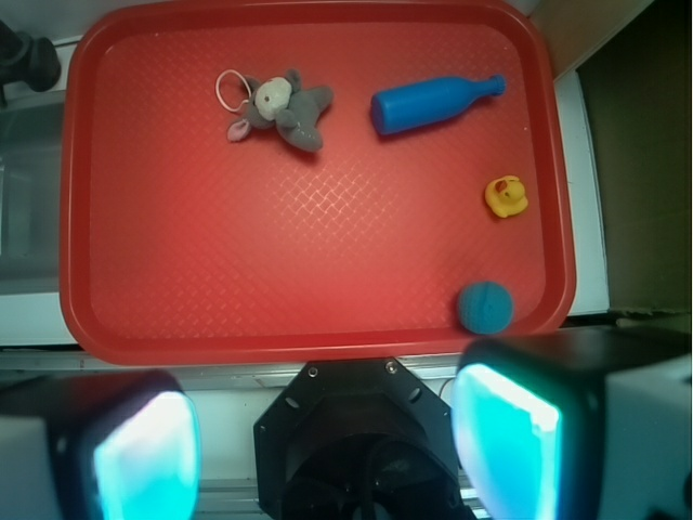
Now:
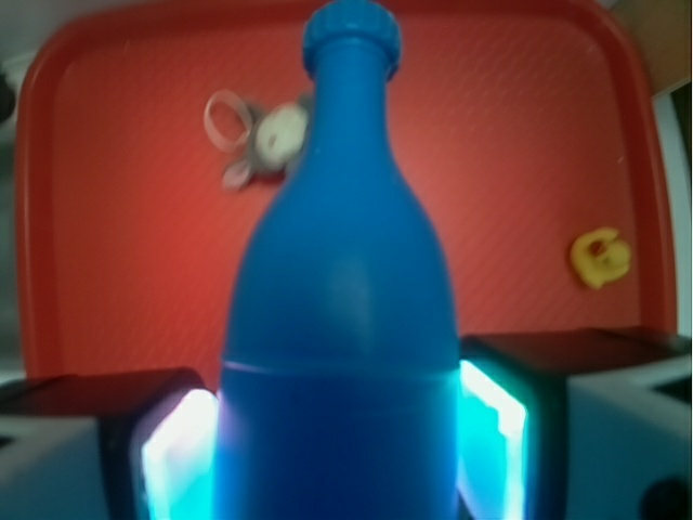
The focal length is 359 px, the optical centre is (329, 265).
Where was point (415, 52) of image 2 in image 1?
[372, 47]
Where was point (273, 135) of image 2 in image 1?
[267, 96]
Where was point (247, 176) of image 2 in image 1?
[246, 129]
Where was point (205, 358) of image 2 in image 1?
[208, 267]
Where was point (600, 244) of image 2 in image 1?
[502, 182]
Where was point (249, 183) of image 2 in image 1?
[248, 136]
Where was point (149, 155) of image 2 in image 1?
[172, 115]
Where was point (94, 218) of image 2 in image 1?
[126, 160]
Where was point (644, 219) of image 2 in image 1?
[544, 170]
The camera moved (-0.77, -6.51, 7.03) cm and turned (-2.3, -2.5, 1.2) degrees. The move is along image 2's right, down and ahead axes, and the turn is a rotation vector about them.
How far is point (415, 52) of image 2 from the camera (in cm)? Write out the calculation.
Match in image 1: (372, 47)
Lens distortion: small
Corrected for the turn = (372, 47) rotated by (2.3, 2.5, -1.2) degrees = (384, 24)
Shift in x = 384 − 415 = -31 px
Pixels from centre = 384 − 329 = 55 px
Depth = (focal length × move right − pixels from centre × move ahead) ÷ shift = (359 × (-0.77) − 55 × 7.03) ÷ (-31) = (-276.43 − 386.65) ÷ (-31) = -663.08 ÷ (-31) = 21.4 cm
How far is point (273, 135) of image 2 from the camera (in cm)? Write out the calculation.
Match in image 1: (267, 96)
Lens distortion: small
Corrected for the turn = (267, 96) rotated by (2.3, 2.5, -1.2) degrees = (278, 80)
Shift in y = 80 − 135 = -55 px
Pixels from centre = 80 − 265 = -185 px
Depth = (focal length × move down − pixels from centre × move ahead) ÷ shift = (359 × (-6.51) − (-185) × 7.03) ÷ (-55) = (-2337.09 − (-1300.55)) ÷ (-55) = -1036.54 ÷ (-55) = 18.8 cm
